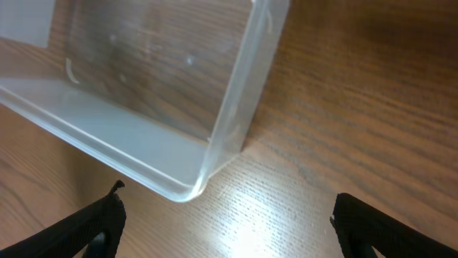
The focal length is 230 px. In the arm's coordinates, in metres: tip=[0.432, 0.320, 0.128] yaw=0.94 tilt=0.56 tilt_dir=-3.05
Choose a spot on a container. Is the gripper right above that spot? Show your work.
Container: at (134, 74)
Where the gripper would land: (282, 162)
Offset right in the picture ≈ -0.179 m
Offset up in the picture ≈ 0.096 m
Picture right, in the arm's axes = (cos(yaw), sin(yaw)) = (cos(0.94), sin(0.94)) = (0.590, 0.808)
Picture up, in the arm's axes = (-sin(yaw), cos(yaw)) = (-0.808, 0.590)
Move = offset right × picture right + offset up × picture up = -0.179 × (0.590, 0.808) + 0.096 × (-0.808, 0.590) = (-0.183, -0.088) m
Target = tip + move = (0.432, 0.320) + (-0.183, -0.088) = (0.249, 0.232) m
Distance to move = √((-0.183)² + (-0.088)²) = 0.203 m
Lined up (within 0.02 m)? 0.203 ≥ 0.02, so no
